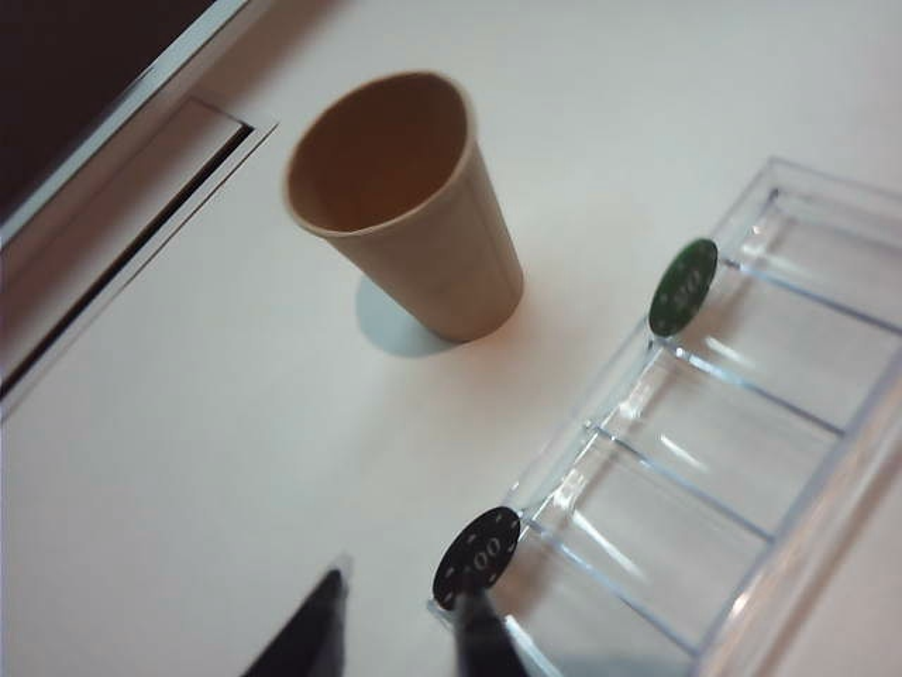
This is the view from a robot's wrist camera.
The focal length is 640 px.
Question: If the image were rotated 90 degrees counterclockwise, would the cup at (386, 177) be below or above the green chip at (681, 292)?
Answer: Below

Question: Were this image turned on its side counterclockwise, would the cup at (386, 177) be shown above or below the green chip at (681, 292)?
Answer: Below

